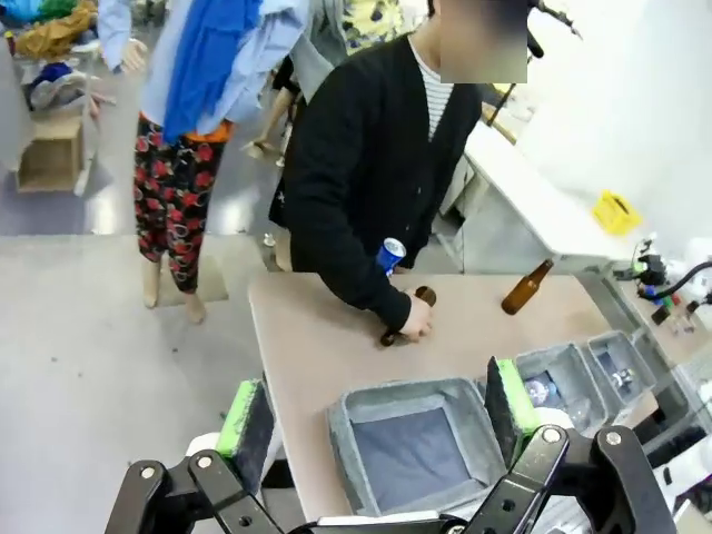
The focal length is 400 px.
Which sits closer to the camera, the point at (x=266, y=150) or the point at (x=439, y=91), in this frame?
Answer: point at (x=439, y=91)
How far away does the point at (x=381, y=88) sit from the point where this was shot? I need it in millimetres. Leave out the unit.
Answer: 700
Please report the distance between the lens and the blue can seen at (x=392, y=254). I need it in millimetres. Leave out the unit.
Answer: 822
